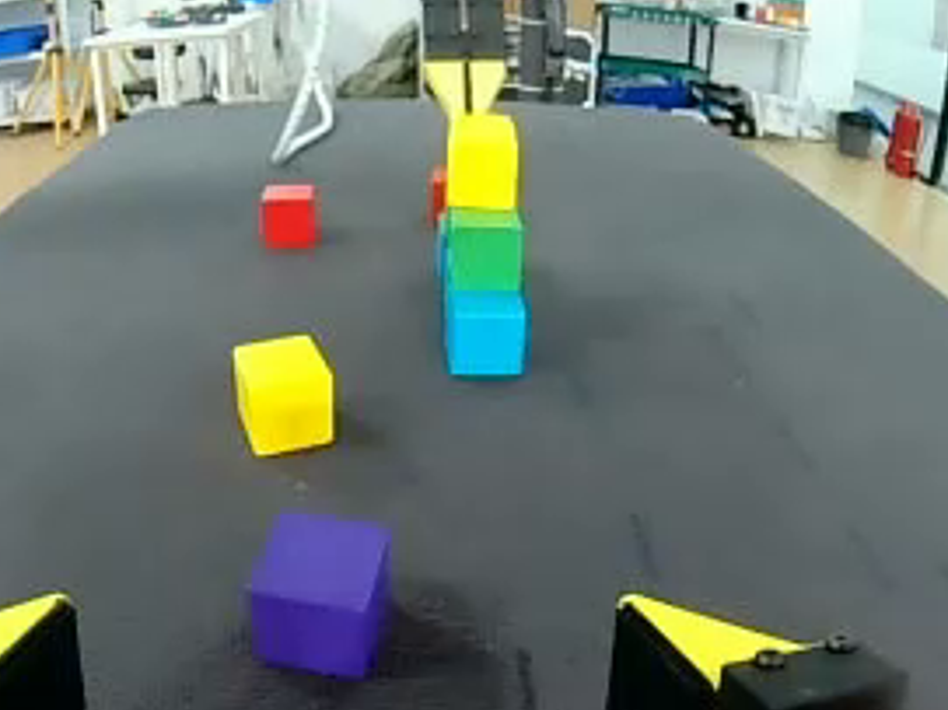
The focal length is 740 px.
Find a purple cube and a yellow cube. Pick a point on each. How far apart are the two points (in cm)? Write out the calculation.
Purple cube: pixel (323, 568), depth ≈ 17.5 cm
Yellow cube: pixel (285, 382), depth ≈ 25.4 cm
Difference in the image plane ≈ 4.5 cm
Depth difference = 25.4 − 17.5 = 7.9 cm
Total distance = √(difference in the image plane² + depth difference²) = √(4.5² + 7.9²) = 9.1 cm
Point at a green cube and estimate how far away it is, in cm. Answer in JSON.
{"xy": [477, 236], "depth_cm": 30.1}
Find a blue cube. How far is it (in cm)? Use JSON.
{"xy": [484, 323], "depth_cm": 29.9}
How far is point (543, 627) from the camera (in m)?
0.193
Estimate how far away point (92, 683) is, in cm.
17.4
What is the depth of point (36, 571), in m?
0.209
